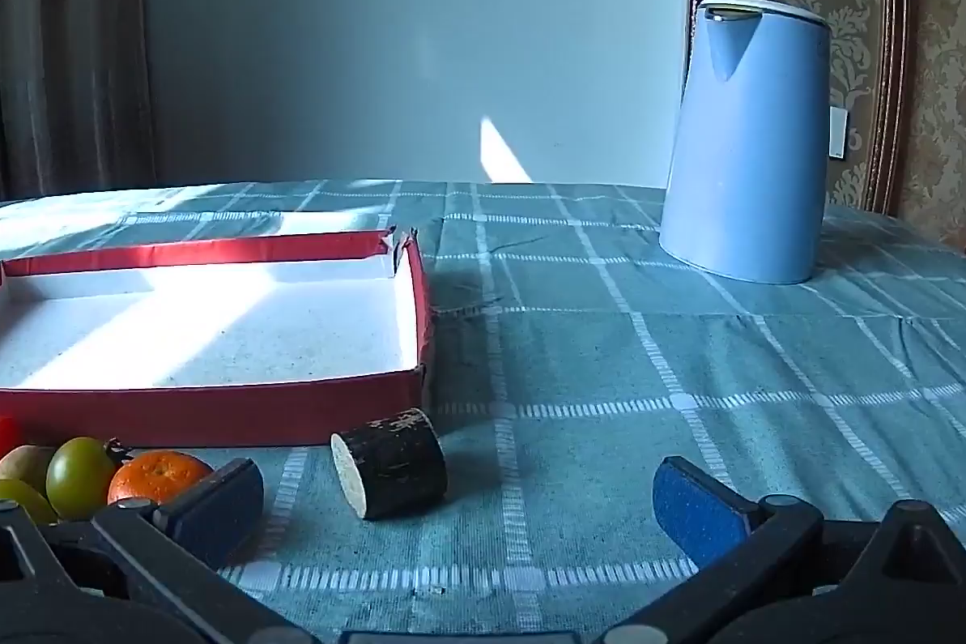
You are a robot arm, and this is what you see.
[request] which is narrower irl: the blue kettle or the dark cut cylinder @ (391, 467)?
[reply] The dark cut cylinder
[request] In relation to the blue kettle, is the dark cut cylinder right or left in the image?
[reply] Left
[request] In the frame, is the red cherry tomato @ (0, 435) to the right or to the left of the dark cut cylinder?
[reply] Left
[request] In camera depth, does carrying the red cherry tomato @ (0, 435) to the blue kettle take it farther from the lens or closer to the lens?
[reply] Farther
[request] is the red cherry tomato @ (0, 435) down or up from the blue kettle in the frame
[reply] Down
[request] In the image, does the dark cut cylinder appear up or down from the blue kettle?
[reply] Down
